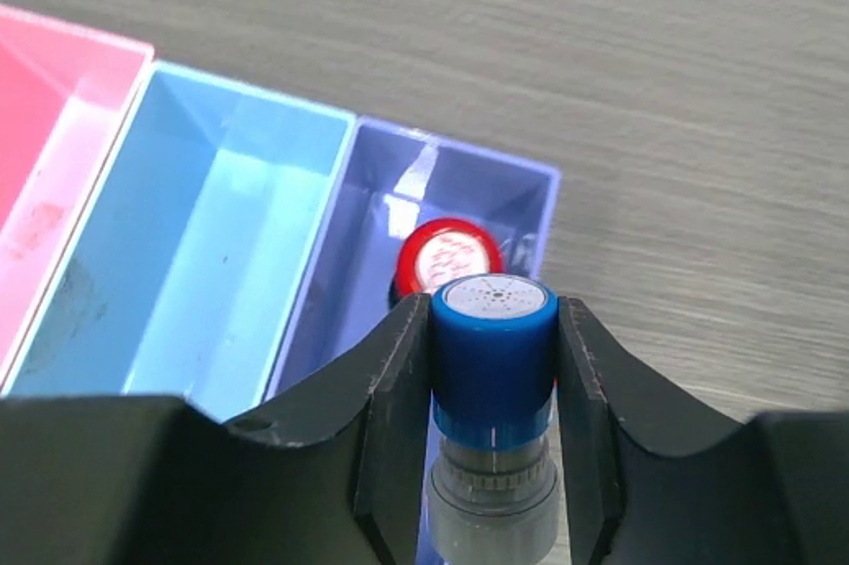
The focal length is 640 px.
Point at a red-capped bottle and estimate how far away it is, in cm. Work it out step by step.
Position in the image: (448, 254)
Edge pixels: (397, 267), (492, 237)
Size in the image = √((492 − 397)² + (267 − 237)²) = 100 px
True size ≈ 3.2 cm
Depth = focal length × true size ÷ size in the image = 640 × 3.2 ÷ 100 = 20.5 cm
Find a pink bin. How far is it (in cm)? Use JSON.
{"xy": [46, 125], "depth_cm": 27.6}
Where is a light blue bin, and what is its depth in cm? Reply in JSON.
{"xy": [225, 239], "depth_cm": 27.6}
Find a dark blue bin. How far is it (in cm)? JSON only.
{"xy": [472, 151], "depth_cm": 22.6}
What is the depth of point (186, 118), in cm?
25.0
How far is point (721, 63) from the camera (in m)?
0.333
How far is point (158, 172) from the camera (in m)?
0.240
